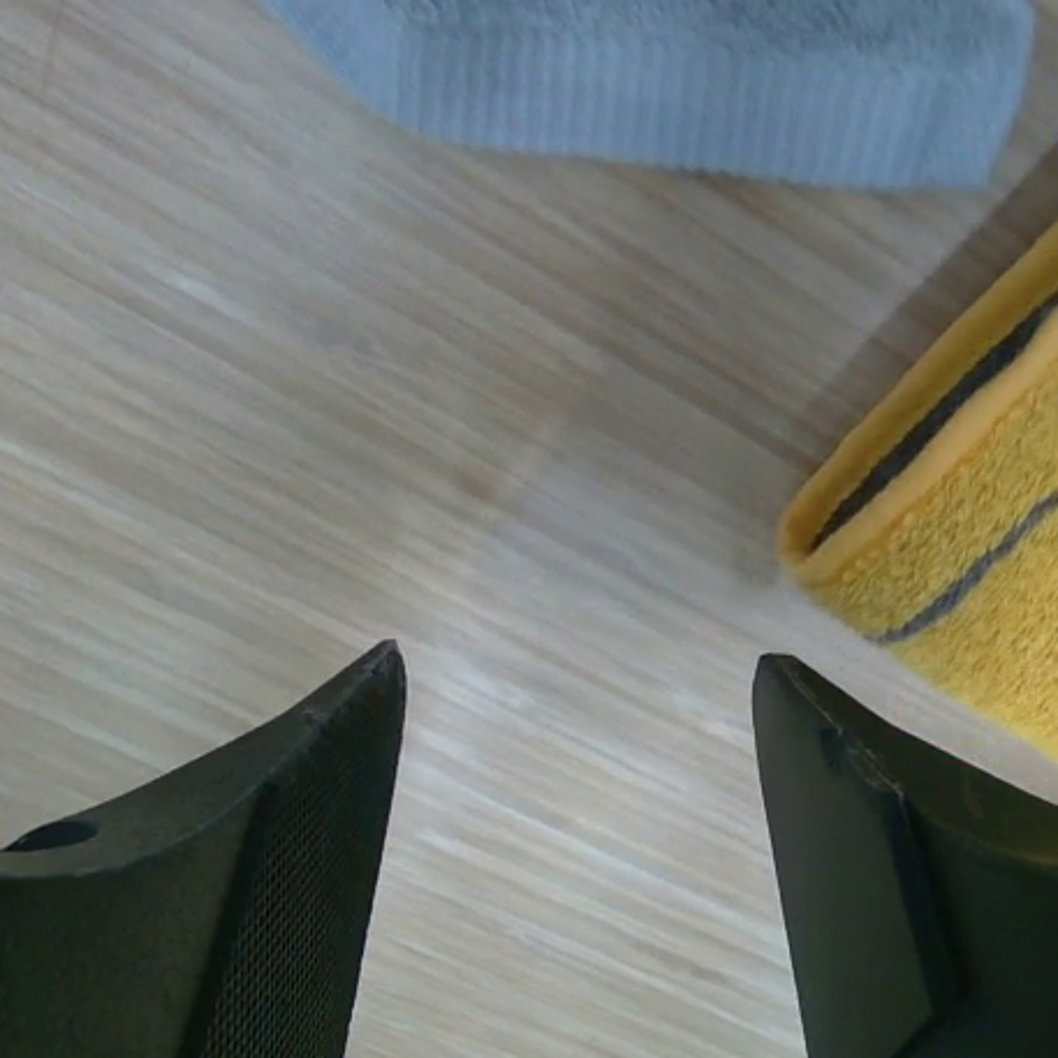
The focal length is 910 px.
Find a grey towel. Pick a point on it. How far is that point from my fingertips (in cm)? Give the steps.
Where the fingertips would meet: at (586, 672), depth ≈ 14.9 cm
Grey towel: at (878, 93), depth ≈ 11.3 cm
Forward = object depth - fingertip depth = 11.3 - 14.9 = -3.6 cm
Right of the fingertips ≈ 3.7 cm
Down from the fingertips ≈ -7.7 cm
Distance = √(forward² + right² + down²) = √((-3.6)² + 3.7² + (-7.7)²) = 9.3 cm
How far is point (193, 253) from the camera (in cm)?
13.9
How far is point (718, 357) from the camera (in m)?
0.138
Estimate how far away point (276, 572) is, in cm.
17.2
